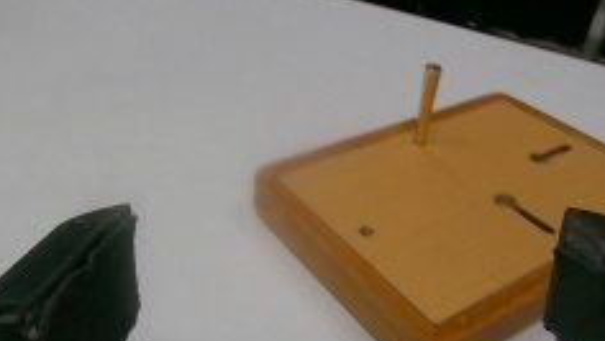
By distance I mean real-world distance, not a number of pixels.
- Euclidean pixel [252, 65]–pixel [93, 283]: 349 millimetres
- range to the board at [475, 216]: 237 millimetres
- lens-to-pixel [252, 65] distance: 411 millimetres
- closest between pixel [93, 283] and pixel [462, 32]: Pixel [93, 283]
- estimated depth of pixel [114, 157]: 301 millimetres
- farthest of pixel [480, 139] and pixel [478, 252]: Pixel [480, 139]
